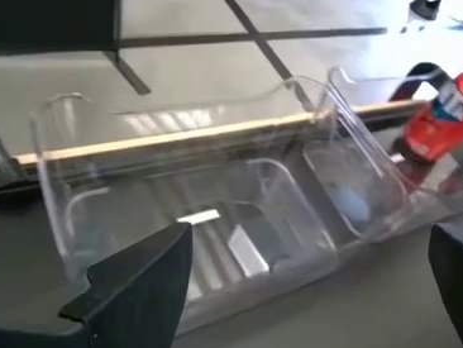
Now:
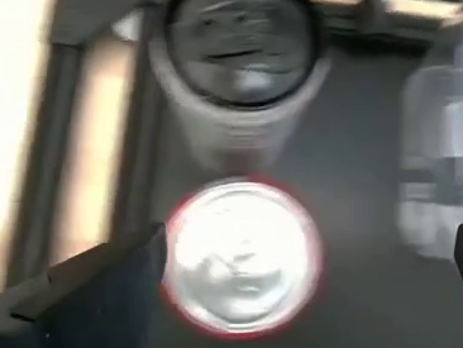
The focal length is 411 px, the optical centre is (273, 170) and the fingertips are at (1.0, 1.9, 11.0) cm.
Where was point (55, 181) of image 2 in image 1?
out of view
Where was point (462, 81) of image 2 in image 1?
[45, 193]
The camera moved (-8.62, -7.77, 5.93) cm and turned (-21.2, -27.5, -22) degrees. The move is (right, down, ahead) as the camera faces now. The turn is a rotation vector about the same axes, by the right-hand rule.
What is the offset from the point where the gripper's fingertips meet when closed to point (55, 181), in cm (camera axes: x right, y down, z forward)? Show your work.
Match in image 1: out of view, so can't triangulate
Depth: about 25.2 cm
Right of the camera = (x - centre x) * depth / focal length = (55 - 273) * 25.2 / 411 = -13.4 cm
Down from the camera = (y - centre y) * depth / focal length = (181 - 170) * 25.2 / 411 = 0.7 cm
From the fingertips = (right, down, depth) - fingertips = (-13.4, 0.7, 25.2) - (1.0, 1.9, 11.0) = (-14.4, -1.2, 14.2) cm
Would closing now pinch that exact spot? no
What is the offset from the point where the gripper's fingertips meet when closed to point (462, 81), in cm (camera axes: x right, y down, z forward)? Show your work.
Match in image 1: (45, 193)
Lens distortion: small
Without the rotation = (45, 193) rotated by (21.2, 27.5, 22) degrees = (288, -3)
Parallax in x = 288 - 462 = -174 px
Pixels from centre = 288 - 273 = 15 px
Depth = (focal length * move right - pixels from centre * move ahead) / parallax = (411 * (-8.62) - 15 * 5.93) / (-174) = (-3542.82 - 88.95) / (-174) = -3631.77 / (-174) = 20.9 cm
Right of the camera = (x - centre x) * depth / focal length = (462 - 273) * 20.9 / 411 = 9.6 cm
Down from the camera = (y - centre y) * depth / focal length = (81 - 170) * 20.9 / 411 = -4.5 cm
From the fingertips = (right, down, depth) - fingertips = (9.6, -4.5, 20.9) - (1.0, 1.9, 11.0) = (8.6, -6.4, 9.9) cm
Would closing now pinch that exact spot? no
